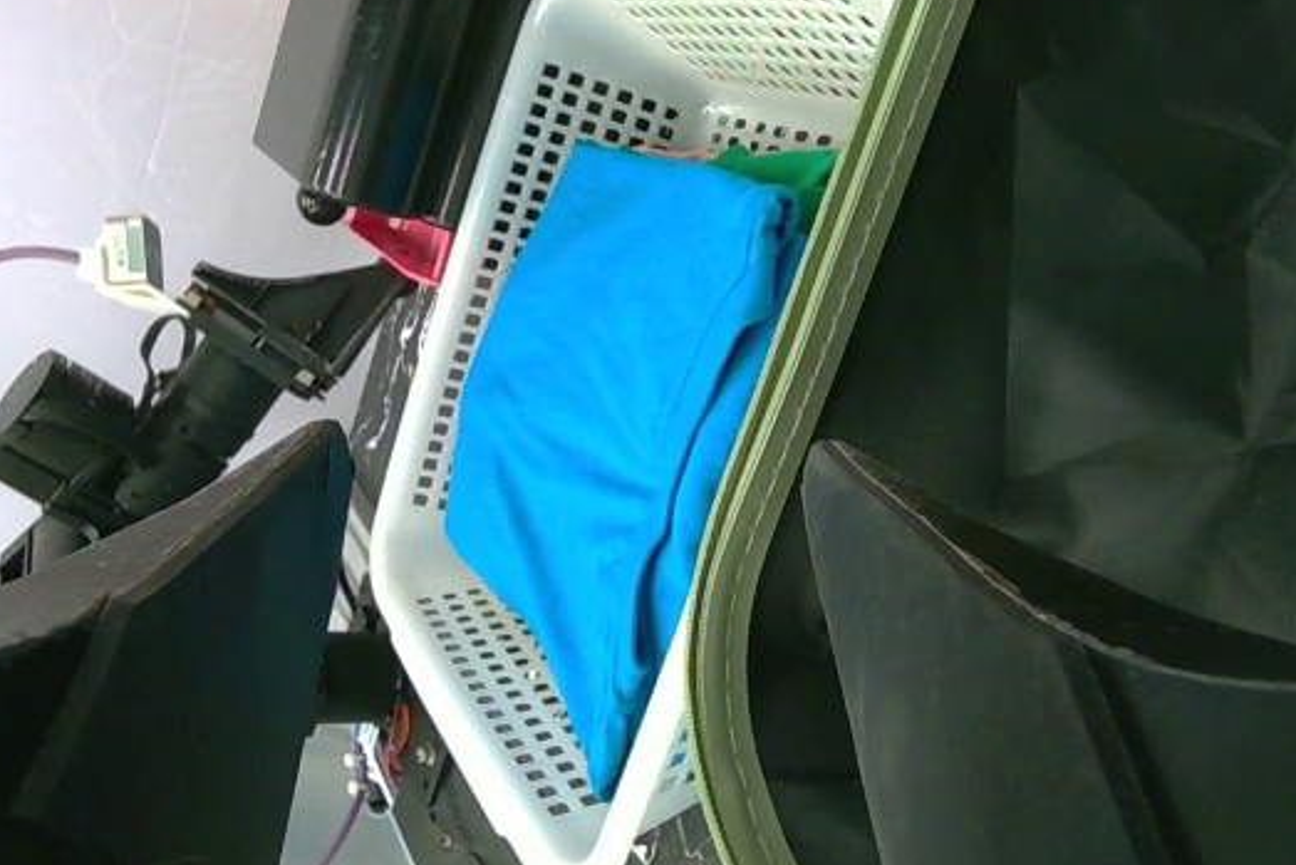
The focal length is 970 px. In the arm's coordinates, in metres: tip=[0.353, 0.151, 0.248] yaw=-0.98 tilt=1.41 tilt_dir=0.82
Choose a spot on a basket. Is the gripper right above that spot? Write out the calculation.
Basket: at (712, 38)
Spot straight below the gripper: (1217, 576)
Offset right in the picture ≈ -0.131 m
Offset up in the picture ≈ 0.257 m
Picture right, in the arm's axes = (cos(yaw), sin(yaw)) = (cos(-0.98), sin(-0.98)) = (0.557, -0.830)
Picture up, in the arm's axes = (-sin(yaw), cos(yaw)) = (0.830, 0.557)
Move = offset right × picture right + offset up × picture up = -0.131 × (0.557, -0.830) + 0.257 × (0.830, 0.557) = (0.140, 0.252) m
Target = tip + move = (0.353, 0.151) + (0.140, 0.252) = (0.493, 0.403) m
Length of the move = √(0.140² + 0.252²) = 0.288 m
Lined up (within 0.02 m)? 0.288 ≥ 0.02, so no
